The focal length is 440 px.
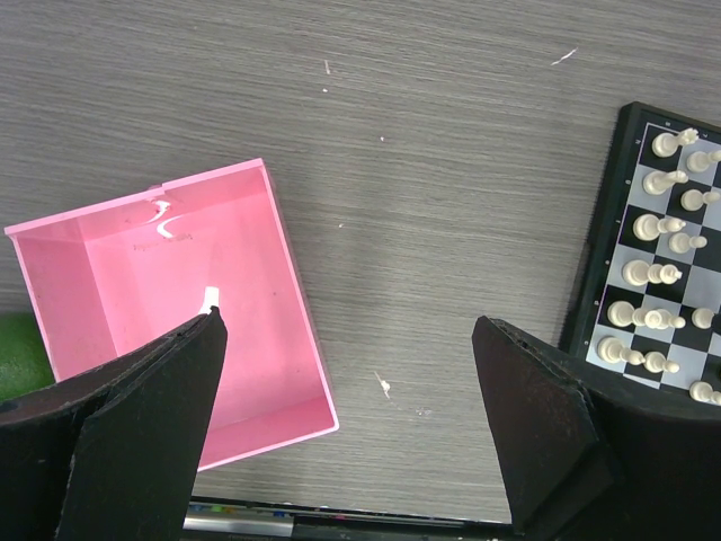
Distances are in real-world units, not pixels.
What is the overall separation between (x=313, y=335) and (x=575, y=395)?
20.2 centimetres

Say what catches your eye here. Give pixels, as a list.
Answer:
- pink box (296, 299)

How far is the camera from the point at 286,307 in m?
0.33

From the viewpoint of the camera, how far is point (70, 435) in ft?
0.22

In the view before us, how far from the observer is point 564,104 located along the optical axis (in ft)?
1.13

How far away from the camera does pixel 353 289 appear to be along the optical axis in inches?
13.17

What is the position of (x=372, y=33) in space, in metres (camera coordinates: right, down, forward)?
(0.008, -0.181, 0.332)

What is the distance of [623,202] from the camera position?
33.2cm

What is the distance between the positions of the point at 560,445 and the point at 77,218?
0.867 ft

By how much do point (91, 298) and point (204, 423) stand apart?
231mm

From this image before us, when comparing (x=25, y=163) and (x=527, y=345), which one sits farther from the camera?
(x=25, y=163)

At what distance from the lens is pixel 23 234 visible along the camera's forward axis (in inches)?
9.71

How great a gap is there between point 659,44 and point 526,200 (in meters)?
0.17

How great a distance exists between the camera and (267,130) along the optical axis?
1.073 ft

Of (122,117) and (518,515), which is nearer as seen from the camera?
(518,515)

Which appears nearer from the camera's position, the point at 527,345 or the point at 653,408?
the point at 653,408

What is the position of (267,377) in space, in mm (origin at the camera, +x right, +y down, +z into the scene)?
(-70, 77, 329)

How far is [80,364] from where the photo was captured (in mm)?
273
